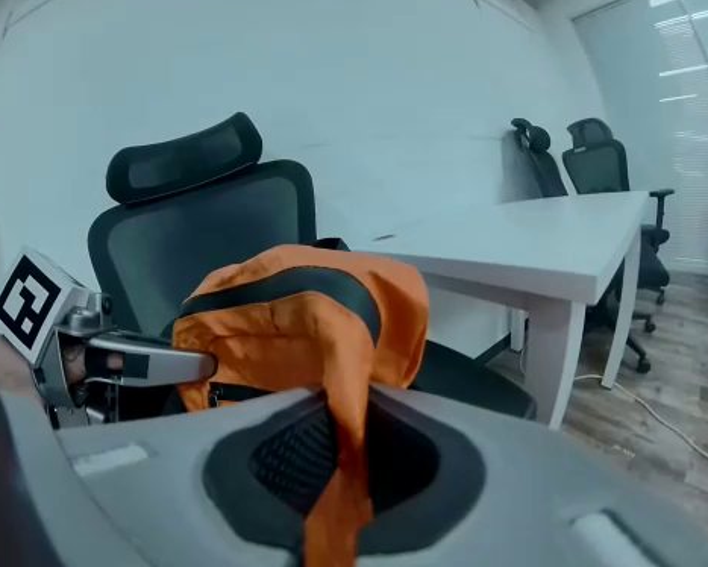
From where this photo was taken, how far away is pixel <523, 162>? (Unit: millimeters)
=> 994
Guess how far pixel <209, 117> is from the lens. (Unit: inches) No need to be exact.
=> 19
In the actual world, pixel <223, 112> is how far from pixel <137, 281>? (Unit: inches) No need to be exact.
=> 20
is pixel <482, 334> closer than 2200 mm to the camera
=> Yes
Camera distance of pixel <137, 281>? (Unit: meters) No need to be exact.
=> 0.39
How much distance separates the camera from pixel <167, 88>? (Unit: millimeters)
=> 406
